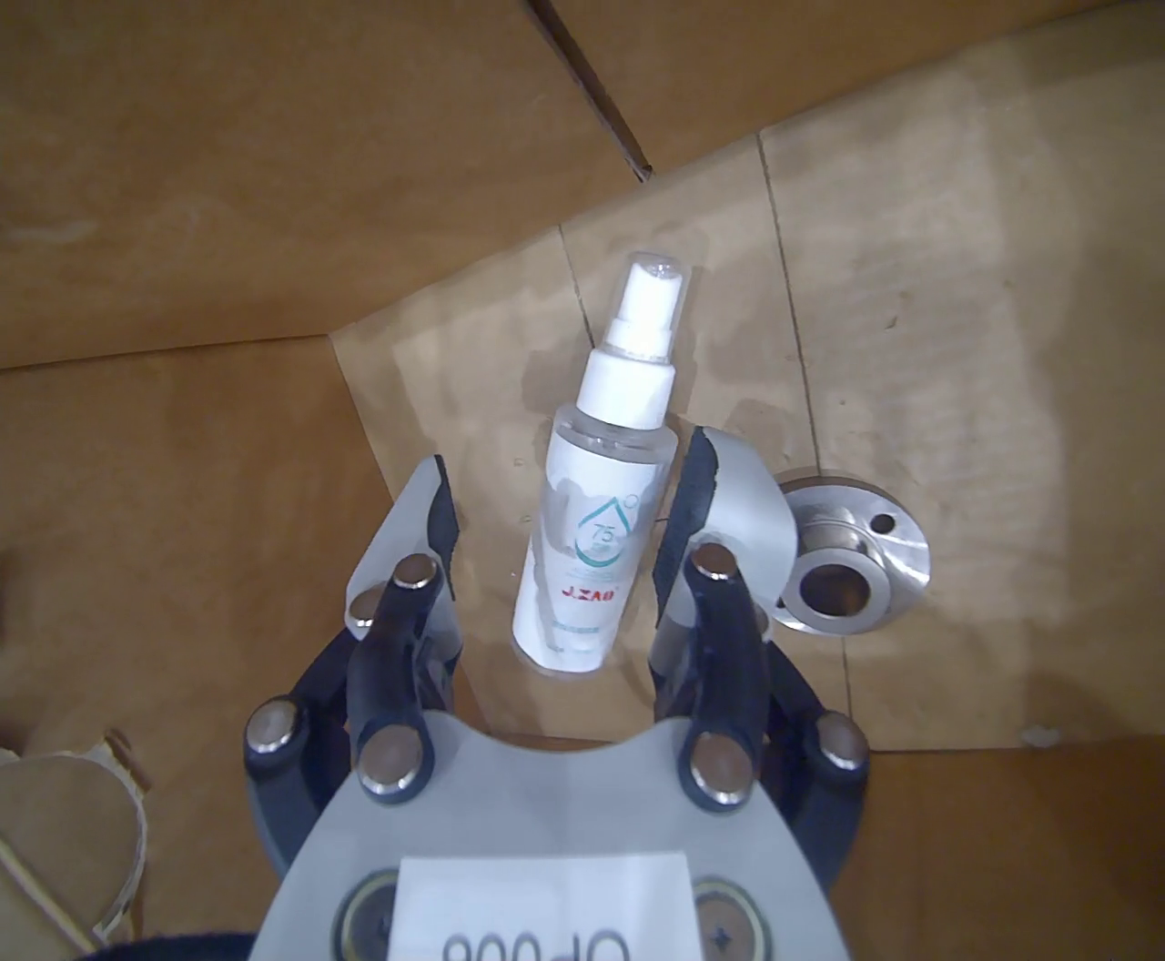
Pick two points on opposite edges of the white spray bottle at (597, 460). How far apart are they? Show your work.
Physical span ≈ 3.3 cm
Endpoints: (547, 450), (666, 475)
Span in the image = √((666 - 547)² + (475 - 450)²) = 122 px
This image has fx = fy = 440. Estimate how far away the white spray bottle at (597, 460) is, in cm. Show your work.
Distance = focal length × physical span / span in the image = 440 × 3.3 / 122 = 11.9 cm
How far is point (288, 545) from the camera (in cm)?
15.7
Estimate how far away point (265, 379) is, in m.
0.160
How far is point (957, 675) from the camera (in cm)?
13.8
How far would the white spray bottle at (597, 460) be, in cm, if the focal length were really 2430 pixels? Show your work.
Distance = focal length × physical span / span in the image = 2430 × 3.3 / 122 = 65.7 cm
